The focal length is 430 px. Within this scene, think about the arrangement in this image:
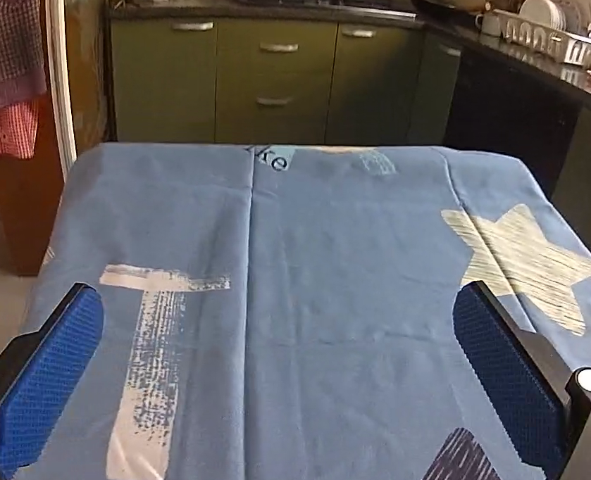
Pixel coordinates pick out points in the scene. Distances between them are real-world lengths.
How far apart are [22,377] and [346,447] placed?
23.9 cm

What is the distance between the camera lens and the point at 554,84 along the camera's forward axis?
1018 millimetres

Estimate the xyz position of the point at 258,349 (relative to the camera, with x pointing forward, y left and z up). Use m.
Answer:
(0.329, 0.027, -0.085)

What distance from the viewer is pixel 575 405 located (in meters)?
0.068

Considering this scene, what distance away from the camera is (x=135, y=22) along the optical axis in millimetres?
1339

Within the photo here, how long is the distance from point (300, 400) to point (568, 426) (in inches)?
9.71

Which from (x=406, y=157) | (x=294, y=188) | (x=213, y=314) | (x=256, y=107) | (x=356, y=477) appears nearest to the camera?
(x=356, y=477)

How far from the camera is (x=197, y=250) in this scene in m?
0.413

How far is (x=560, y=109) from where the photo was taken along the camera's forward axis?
102.1 centimetres

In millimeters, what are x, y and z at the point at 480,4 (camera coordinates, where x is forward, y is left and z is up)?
(1534, -812, 969)

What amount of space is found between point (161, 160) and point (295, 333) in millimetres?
296

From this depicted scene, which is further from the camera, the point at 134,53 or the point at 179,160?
the point at 134,53

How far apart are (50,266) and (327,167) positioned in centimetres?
34.9

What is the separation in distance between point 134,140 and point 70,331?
5.496 feet

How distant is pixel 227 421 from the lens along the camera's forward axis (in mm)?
273

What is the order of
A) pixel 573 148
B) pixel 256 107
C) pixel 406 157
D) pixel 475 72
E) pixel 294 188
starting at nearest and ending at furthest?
pixel 294 188, pixel 406 157, pixel 573 148, pixel 475 72, pixel 256 107

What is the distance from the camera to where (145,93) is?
150.8cm

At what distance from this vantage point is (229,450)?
256 mm

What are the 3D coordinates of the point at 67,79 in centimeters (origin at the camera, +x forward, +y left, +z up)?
(87.9, 54.3, 36.8)

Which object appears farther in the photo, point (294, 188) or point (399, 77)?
point (399, 77)

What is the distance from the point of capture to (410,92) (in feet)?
5.797

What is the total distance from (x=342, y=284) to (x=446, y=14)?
1.744 m

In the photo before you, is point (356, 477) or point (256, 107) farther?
point (256, 107)
